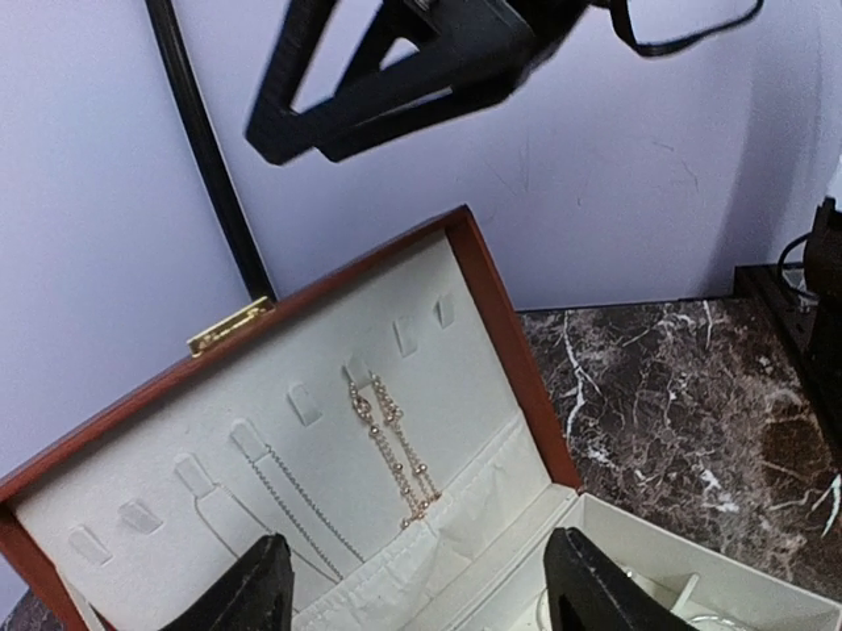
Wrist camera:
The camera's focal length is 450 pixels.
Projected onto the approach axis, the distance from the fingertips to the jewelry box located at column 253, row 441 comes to 6 centimeters.
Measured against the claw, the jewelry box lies left.
